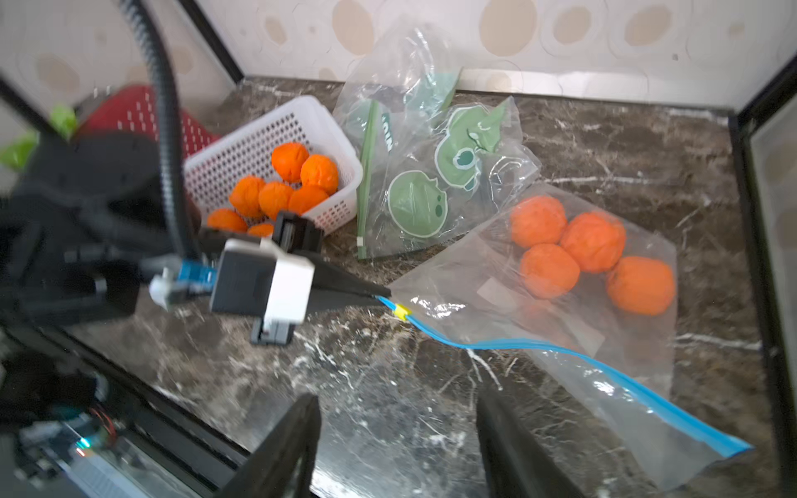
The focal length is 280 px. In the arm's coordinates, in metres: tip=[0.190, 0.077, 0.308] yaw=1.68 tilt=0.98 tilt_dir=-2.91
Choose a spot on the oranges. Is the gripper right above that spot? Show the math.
Oranges: pixel (593, 242)
Going straight down, the gripper lands at: (440, 412)
Error right in the image ≈ 0.206 m
Error up in the image ≈ 0.177 m
Image right, in the arm's axes = (cos(yaw), sin(yaw)) = (cos(1.68), sin(1.68)) = (-0.109, 0.994)
Image up, in the arm's axes = (-sin(yaw), cos(yaw)) = (-0.994, -0.109)
Move = error right × image right + error up × image up = 0.206 × (-0.109, 0.994) + 0.177 × (-0.994, -0.109) = (-0.198, 0.185) m
Goal = tip + move = (0.190, 0.077) + (-0.198, 0.185) = (-0.008, 0.262) m
Length of the move = √((-0.198)² + 0.185²) = 0.271 m
Lined up (within 0.02 m)? 0.271 ≥ 0.02, so no
